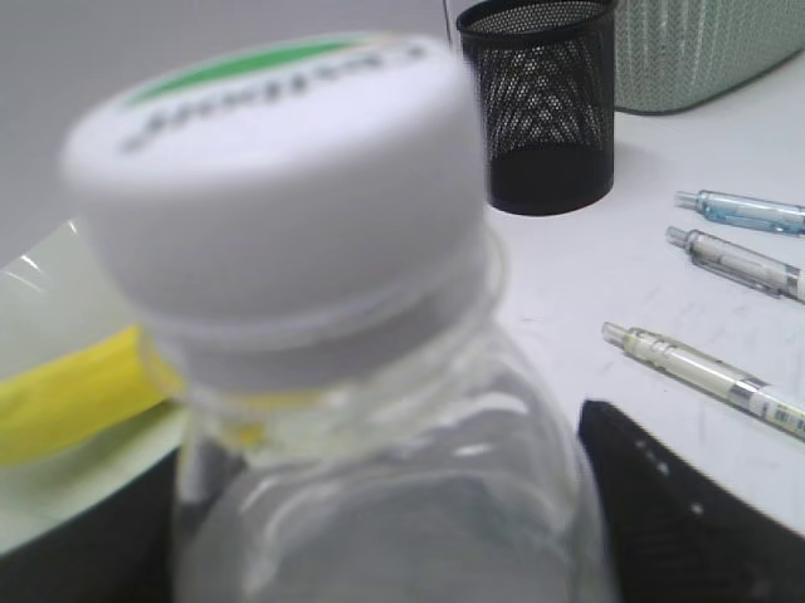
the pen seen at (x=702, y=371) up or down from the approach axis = down
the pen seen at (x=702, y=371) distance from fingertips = 14.7 centimeters
